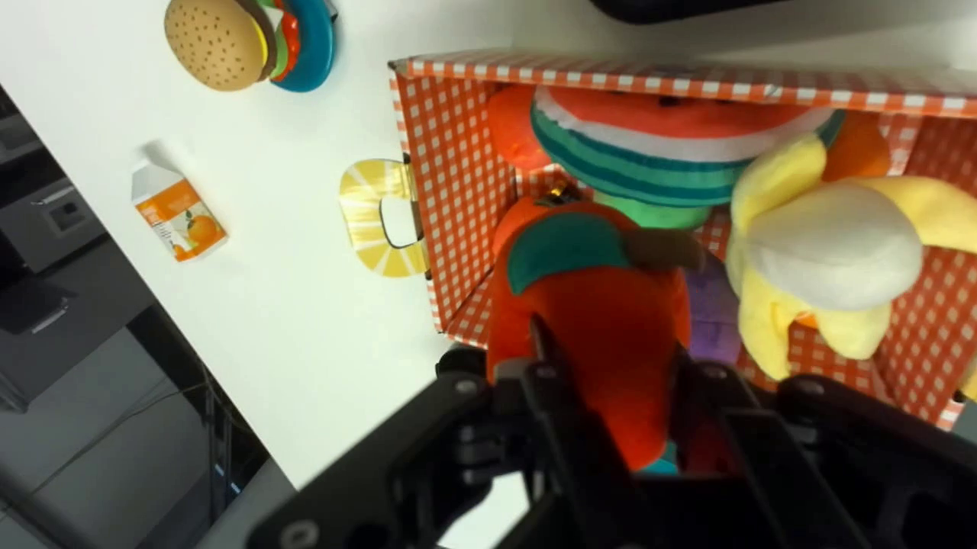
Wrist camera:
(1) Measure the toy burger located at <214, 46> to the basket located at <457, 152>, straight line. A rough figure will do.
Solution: 17cm
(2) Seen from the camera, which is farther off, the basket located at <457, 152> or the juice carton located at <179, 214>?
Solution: It's the juice carton.
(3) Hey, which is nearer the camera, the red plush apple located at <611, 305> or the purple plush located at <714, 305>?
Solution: The red plush apple sits closer.
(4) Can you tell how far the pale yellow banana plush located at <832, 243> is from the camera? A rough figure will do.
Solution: The depth is 20cm.
